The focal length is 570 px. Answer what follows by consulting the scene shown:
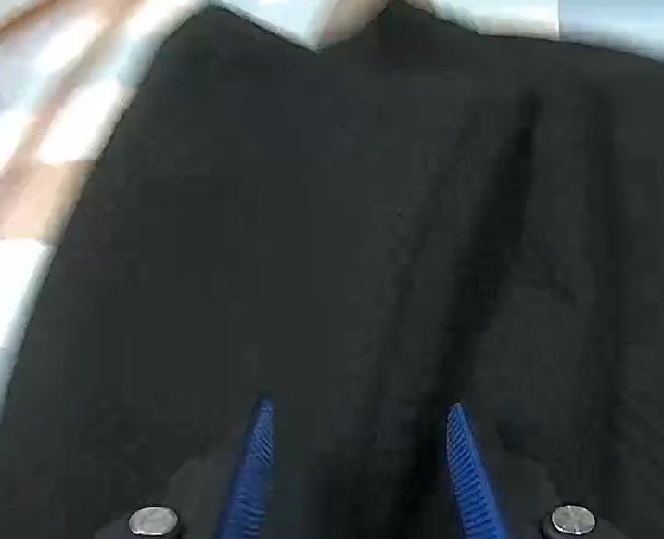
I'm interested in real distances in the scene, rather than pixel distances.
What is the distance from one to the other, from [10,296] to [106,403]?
15.2cm

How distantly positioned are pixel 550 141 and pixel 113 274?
163 mm

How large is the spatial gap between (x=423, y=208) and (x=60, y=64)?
0.429 m

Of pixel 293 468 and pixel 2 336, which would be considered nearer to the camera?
pixel 293 468

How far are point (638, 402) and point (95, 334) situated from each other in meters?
0.177

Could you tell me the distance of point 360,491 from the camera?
0.132 m

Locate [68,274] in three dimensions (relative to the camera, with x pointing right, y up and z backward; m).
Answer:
(-0.108, -0.002, -0.213)

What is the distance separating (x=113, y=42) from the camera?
416 millimetres

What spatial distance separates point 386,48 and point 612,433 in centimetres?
18.4

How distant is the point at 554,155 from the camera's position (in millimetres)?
167

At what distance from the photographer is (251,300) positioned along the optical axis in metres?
0.179

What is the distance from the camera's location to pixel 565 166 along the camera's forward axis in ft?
0.538

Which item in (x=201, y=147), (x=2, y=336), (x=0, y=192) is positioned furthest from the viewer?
(x=0, y=192)

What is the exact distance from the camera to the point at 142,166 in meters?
0.227

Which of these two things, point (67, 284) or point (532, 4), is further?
point (532, 4)

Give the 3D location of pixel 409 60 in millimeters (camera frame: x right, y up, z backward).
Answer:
(32, 89, -227)

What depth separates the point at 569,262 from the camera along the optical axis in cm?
14.9

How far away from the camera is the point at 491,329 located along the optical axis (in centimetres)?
14.8

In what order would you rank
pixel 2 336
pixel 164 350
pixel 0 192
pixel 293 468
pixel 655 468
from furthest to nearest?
pixel 0 192 > pixel 2 336 > pixel 164 350 > pixel 293 468 > pixel 655 468

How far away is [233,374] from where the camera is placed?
168mm

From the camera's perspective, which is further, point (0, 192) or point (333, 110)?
point (0, 192)

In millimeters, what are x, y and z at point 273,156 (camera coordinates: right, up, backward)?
(-22, 42, -207)

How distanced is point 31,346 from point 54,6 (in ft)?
9.624
